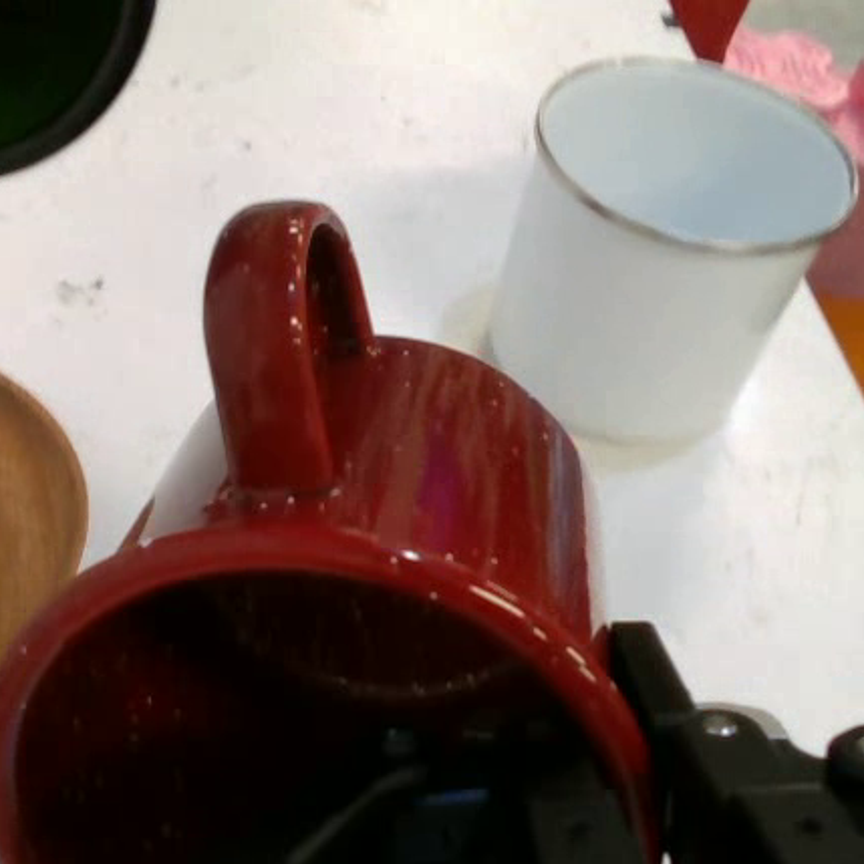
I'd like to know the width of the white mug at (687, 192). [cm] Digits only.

10

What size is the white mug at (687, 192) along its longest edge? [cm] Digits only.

14

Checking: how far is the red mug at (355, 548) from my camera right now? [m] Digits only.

0.13

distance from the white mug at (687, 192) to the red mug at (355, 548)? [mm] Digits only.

368

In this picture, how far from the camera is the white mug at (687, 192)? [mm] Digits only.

457

